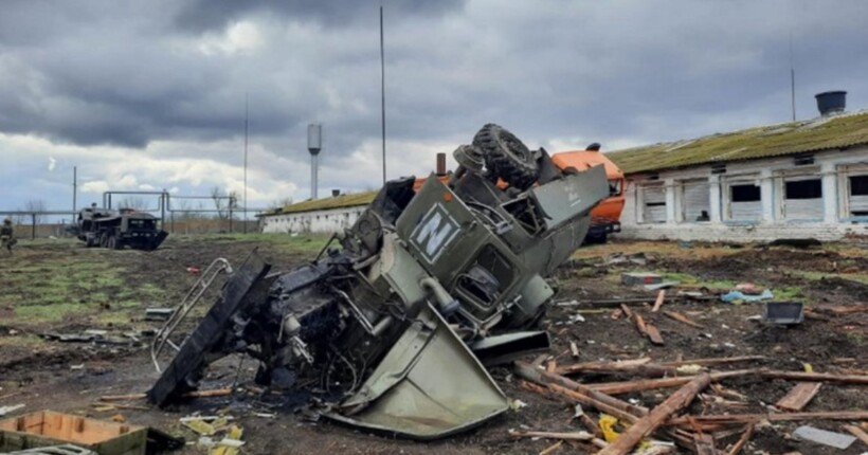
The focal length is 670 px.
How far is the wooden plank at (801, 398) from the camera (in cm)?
552.3
